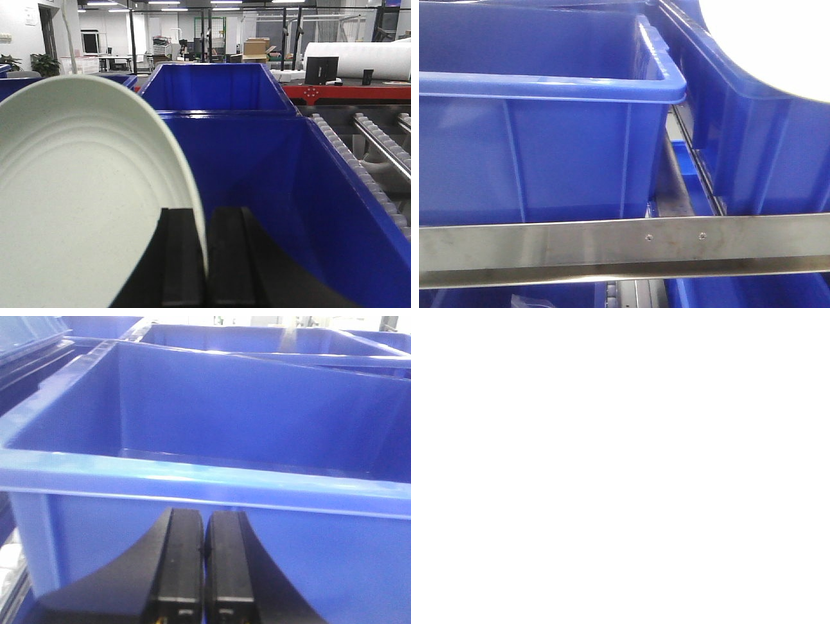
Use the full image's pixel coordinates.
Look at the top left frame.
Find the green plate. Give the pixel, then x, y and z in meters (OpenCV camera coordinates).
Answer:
(77, 213), at (-0.074, 0.040, 0.185)

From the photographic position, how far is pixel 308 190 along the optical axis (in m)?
0.56

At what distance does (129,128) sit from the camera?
0.562 feet

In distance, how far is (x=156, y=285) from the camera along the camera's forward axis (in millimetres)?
76

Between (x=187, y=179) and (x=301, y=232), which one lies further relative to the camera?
(x=301, y=232)

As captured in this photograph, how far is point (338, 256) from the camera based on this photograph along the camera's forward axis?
0.43 metres

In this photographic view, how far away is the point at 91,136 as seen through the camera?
0.606 feet

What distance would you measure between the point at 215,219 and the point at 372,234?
306 mm

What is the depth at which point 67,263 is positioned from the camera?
0.18 meters

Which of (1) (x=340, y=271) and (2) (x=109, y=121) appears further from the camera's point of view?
(1) (x=340, y=271)

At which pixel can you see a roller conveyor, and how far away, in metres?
(379, 147), 0.914 metres

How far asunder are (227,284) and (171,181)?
0.09 meters

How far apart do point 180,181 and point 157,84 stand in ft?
2.56

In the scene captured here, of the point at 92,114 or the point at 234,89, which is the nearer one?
the point at 92,114

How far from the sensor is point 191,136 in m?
0.62

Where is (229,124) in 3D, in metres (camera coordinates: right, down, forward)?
(0.047, -0.037, 0.616)

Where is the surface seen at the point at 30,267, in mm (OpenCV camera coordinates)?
(-101, 72, 186)

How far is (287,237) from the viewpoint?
55.0 centimetres

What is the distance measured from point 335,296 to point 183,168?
77 millimetres
